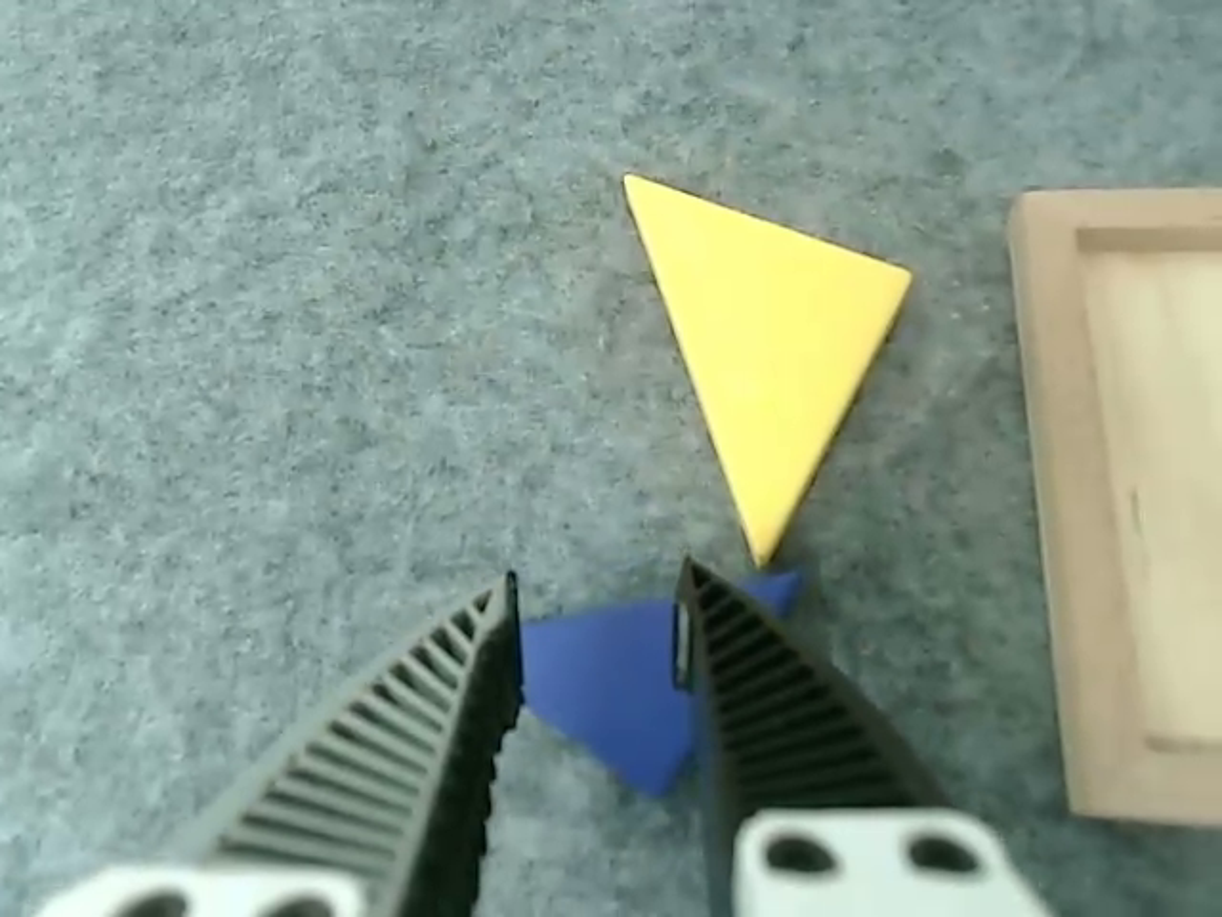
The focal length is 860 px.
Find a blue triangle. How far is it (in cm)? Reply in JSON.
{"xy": [596, 663], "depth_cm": 14.3}
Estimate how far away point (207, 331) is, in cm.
19.0
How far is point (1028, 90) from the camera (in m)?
0.18
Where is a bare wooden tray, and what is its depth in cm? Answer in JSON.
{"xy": [1117, 268], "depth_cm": 16.3}
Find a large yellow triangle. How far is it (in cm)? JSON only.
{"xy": [783, 314], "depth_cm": 16.3}
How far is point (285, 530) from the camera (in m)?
0.17
